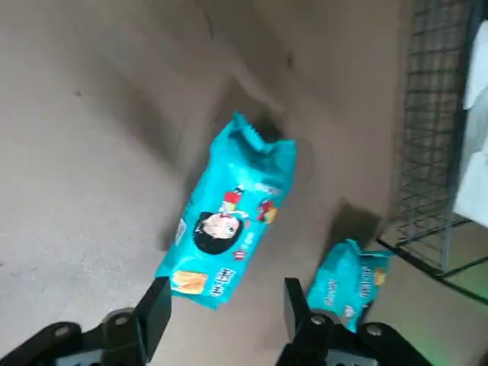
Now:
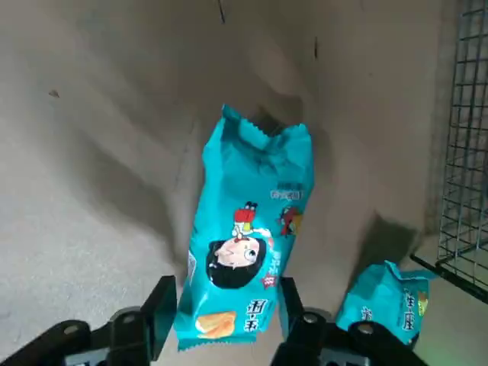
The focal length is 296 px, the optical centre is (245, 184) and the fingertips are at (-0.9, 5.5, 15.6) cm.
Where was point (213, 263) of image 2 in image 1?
[199, 229]
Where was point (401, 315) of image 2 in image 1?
[358, 284]
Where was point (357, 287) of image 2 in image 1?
[326, 262]
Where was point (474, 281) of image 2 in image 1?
[424, 259]
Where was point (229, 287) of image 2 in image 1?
[207, 251]
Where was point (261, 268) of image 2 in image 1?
[235, 243]
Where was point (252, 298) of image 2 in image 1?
[222, 266]
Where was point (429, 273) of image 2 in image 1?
[388, 252]
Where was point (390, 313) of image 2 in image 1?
[349, 282]
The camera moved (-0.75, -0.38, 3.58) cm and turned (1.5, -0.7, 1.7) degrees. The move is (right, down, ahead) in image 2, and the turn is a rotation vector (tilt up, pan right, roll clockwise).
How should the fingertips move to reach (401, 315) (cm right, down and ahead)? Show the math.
Match in image 1: (358, 284)
Lens distortion: small
Without the rotation = (358, 284) rotated by (-1.5, 0.7, -1.7) degrees = (366, 290)
Shift in x = 366 - 401 = -35 px
Pixels from centre = 366 - 245 = 121 px
Depth = (focal length * move right - pixels from centre * move ahead) / shift = (296 * (-0.75) - 121 * 3.58) / (-35) = (-222 - 433.18) / (-35) = -655.18 / (-35) = 18.7 cm
Right of the camera ≈ 10.0 cm
Down from the camera ≈ 8.4 cm
From the fingertips = (right, down, depth) - fingertips = (10.0, 8.4, 18.7) - (-0.9, 5.5, 15.6) = (10.9, 2.9, 3.1) cm
Between the fingers? no
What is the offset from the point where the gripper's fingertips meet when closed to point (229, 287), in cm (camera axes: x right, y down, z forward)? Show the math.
Match in image 1: (207, 251)
Lens distortion: small
Without the rotation = (207, 251) rotated by (-1.5, 0.7, -1.7) degrees = (213, 260)
Shift in y = 260 - 287 = -27 px
Pixels from centre = 260 - 184 = 76 px
Depth = (focal length * move down - pixels from centre * move ahead) / shift = (296 * (-0.38) - 76 * 3.58) / (-27) = (-112.48 - 272.08) / (-27) = -384.56 / (-27) = 14.2 cm
Right of the camera = (x - centre x) * depth / focal length = (229 - 245) * 14.2 / 296 = -0.8 cm
Down from the camera = (y - centre y) * depth / focal length = (287 - 184) * 14.2 / 296 = 4.9 cm
From the fingertips = (right, down, depth) - fingertips = (-0.8, 4.9, 14.2) - (-0.9, 5.5, 15.6) = (0.1, -0.6, -1.4) cm
Between the fingers? yes
